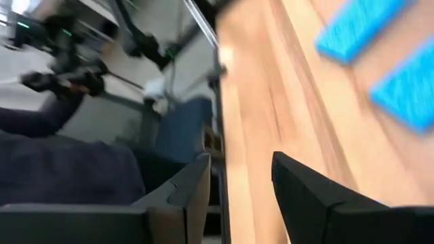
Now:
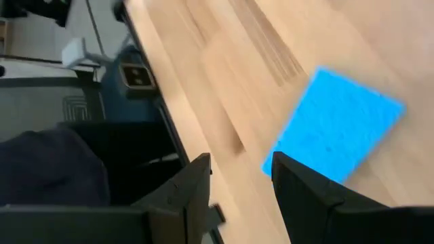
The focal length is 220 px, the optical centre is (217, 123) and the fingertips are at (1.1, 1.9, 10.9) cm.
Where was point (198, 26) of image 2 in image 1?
[278, 124]
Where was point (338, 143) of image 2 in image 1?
out of view
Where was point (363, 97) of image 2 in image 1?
out of view
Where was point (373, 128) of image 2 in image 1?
out of view
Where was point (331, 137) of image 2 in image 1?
out of view
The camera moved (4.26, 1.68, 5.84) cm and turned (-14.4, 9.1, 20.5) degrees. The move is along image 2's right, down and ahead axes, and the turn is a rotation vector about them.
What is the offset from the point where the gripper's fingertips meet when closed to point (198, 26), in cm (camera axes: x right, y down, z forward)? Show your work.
In image 1: (278, 124)
Lens distortion: small
Corrected for the turn = (278, 124) rotated by (14.4, -9.1, -20.5) degrees = (230, 54)
Disparity in x = 230 − 198 = 32 px
Pixels from centre = 230 − 217 = 13 px
Depth = (focal length × move right − pixels from centre × move ahead) ÷ disparity = (220 × 4.26 − 13 × 5.84) ÷ 32 = (937.2 − 75.92) ÷ 32 = 861.28 ÷ 32 = 26.9 cm
Right of the camera ≈ -2.4 cm
Down from the camera ≈ -12.0 cm
From the fingertips = (right, down, depth) − fingertips = (-2.4, -12.0, 26.9) − (1.1, 1.9, 10.9) = (-3.5, -13.9, 16.0) cm
Between the fingers? no
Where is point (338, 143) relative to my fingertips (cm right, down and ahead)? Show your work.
In image 1: out of view, so can't triangulate
Depth ≈ 15.4 cm
Right of the camera = (x − centre x) × depth ÷ focal length = (338 − 217) × 15.4 ÷ 220 = 8.5 cm
Down from the camera = (y − centre y) × depth ÷ focal length = (143 − 123) × 15.4 ÷ 220 = 1.4 cm
From the fingertips = (right, down, depth) − fingertips = (8.5, 1.4, 15.4) − (1.1, 1.9, 10.9) = (7.4, -0.5, 4.5) cm
Between the fingers? no
